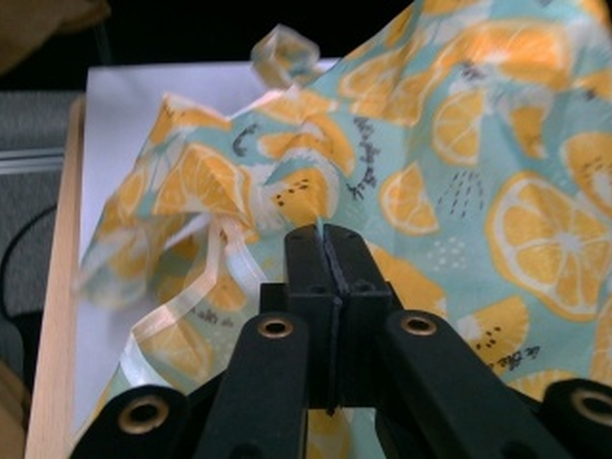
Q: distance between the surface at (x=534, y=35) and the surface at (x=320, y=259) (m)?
roughly 0.157 m

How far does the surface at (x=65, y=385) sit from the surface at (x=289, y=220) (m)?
About 0.171 m, straight-line.

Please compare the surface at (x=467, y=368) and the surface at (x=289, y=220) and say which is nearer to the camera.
Going with the surface at (x=467, y=368).

